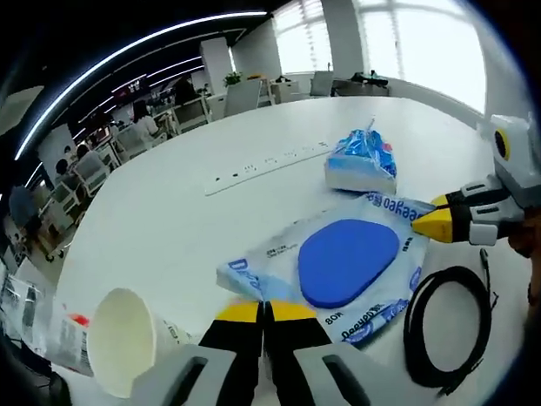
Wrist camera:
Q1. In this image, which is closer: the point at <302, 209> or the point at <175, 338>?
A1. The point at <175, 338>.

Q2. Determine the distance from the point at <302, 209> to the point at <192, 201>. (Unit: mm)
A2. ~181 millimeters.

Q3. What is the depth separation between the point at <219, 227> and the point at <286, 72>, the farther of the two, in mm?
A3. ~3370 millimeters.

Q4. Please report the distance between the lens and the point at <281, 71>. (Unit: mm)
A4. ~3732 millimeters.

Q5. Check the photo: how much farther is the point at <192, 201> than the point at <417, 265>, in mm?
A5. ~167 millimeters.

